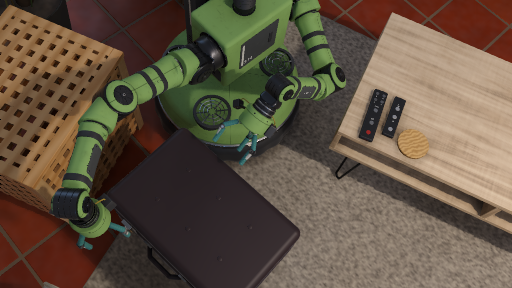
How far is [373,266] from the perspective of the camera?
5.744 ft

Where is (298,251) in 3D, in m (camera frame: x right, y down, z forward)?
(0.158, 0.399, 1.751)

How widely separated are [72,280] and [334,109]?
3.973 ft

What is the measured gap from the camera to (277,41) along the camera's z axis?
155.4 cm

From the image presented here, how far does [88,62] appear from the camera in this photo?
1.585 metres

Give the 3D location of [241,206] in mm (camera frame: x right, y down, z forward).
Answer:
(-41, 175, 1322)

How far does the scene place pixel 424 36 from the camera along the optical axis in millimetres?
1660

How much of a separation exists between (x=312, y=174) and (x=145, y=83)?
89.0cm

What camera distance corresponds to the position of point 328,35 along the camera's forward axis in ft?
7.089

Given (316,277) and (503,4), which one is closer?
(316,277)

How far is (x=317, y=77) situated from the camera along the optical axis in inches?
55.24

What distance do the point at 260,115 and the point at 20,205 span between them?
1047 mm

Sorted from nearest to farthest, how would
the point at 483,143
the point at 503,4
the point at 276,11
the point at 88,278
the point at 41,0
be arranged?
the point at 276,11
the point at 483,143
the point at 88,278
the point at 41,0
the point at 503,4

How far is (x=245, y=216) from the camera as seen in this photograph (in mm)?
1311

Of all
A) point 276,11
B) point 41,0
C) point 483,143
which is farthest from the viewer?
point 41,0

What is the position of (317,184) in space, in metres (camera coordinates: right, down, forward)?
(0.243, 0.160, 1.863)

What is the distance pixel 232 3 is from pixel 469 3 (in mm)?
1475

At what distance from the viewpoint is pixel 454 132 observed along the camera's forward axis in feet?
4.965

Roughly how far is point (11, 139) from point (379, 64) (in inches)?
45.78

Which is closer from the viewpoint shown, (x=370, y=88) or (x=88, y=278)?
(x=370, y=88)

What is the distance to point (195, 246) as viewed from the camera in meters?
1.267

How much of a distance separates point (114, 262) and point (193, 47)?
0.839m

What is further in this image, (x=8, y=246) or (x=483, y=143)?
(x=8, y=246)
